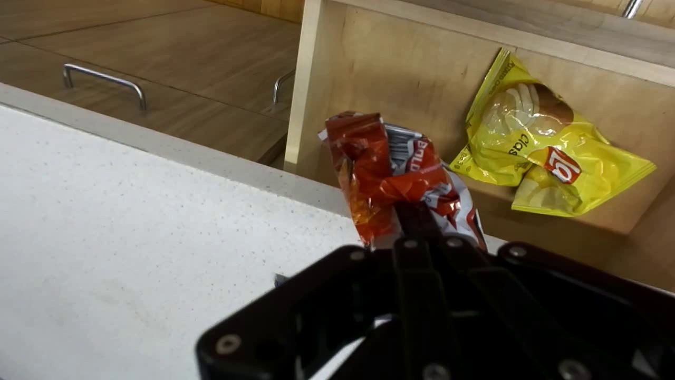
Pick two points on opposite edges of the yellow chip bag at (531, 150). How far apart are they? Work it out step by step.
True span ≈ 15.3 cm
Edges: (472, 104), (601, 204)
Apparent span = √((601 − 472)² + (204 − 104)²) = 163 px
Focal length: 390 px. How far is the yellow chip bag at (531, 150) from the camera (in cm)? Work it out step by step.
Distance from the camera = focal length × true span ÷ apparent span = 390 × 15.3 ÷ 163 = 36.6 cm
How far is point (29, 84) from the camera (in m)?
0.440
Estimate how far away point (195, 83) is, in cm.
54.1
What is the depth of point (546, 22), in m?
0.248
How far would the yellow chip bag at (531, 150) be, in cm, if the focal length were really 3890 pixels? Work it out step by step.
Distance from the camera = focal length × true span ÷ apparent span = 3890 × 15.3 ÷ 163 = 365.1 cm
